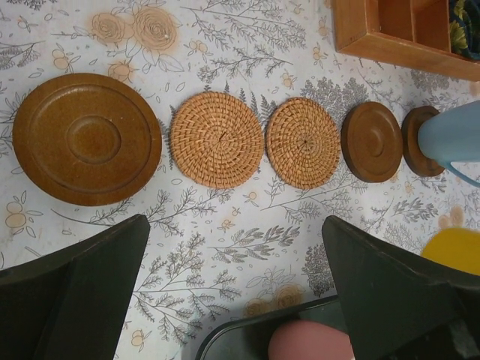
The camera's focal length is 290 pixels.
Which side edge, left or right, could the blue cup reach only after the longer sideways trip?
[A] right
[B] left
B
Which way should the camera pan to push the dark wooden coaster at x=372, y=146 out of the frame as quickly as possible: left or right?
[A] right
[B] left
B
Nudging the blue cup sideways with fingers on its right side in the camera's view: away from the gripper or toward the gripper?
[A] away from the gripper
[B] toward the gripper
B
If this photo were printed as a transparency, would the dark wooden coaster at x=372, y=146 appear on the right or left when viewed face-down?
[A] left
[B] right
A
